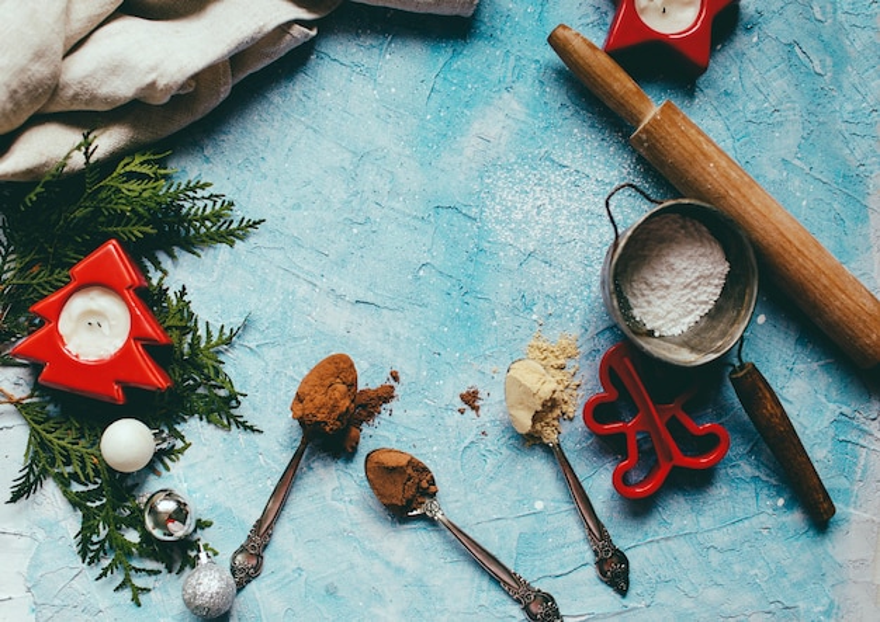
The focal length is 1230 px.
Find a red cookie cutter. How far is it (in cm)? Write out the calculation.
Pixel: (650, 427)
Opposite edges: (599, 364), (686, 468)
Apparent size = √((686 - 599)² + (468 - 364)²) = 136 px
True size ≈ 7.3 cm
Depth = focal length × true size / apparent size = 1230 × 7.3 / 136 = 66.0 cm
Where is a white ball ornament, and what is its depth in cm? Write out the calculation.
Pixel: (128, 445)
Opposite edges: (101, 451), (155, 438)
Apparent size = √((155 - 101)² + (451 - 438)²) = 56 px
True size ≈ 2.9 cm
Depth = focal length × true size / apparent size = 1230 × 2.9 / 56 = 63.7 cm
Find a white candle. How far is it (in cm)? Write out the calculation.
Pixel: (94, 323)
Opposite edges: (78, 357), (111, 289)
Apparent size = √((111 - 78)² + (357 - 289)²) = 76 px
True size ≈ 4.0 cm
Depth = focal length × true size / apparent size = 1230 × 4.0 / 76 = 64.7 cm
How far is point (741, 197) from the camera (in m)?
0.652
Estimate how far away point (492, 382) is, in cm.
68.1
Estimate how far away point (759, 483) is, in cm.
68.0
